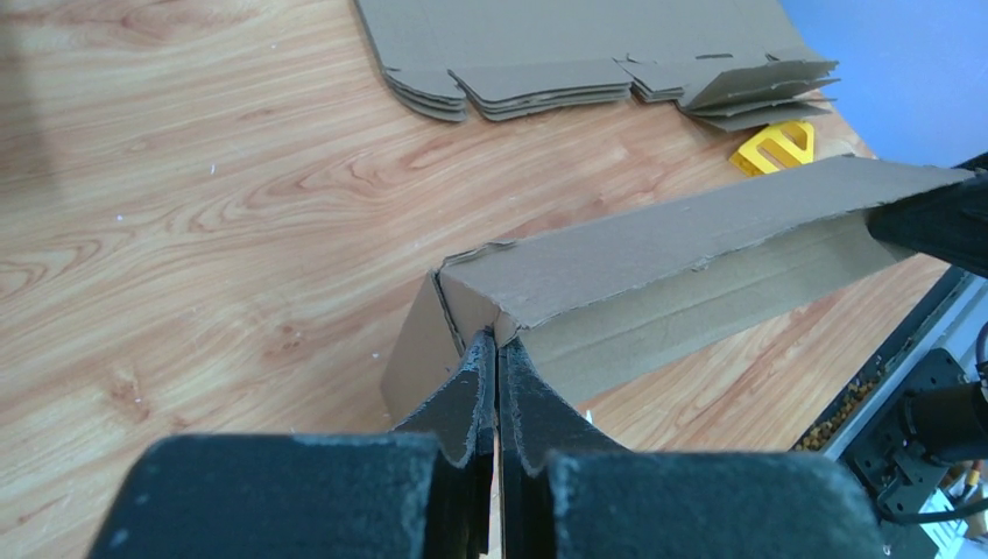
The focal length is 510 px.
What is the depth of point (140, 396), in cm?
28.5
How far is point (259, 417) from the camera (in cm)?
30.0
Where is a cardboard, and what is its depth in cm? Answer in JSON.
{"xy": [622, 290], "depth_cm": 14.9}
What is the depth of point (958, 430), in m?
0.416
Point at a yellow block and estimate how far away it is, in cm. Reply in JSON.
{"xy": [776, 150], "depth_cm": 54.4}
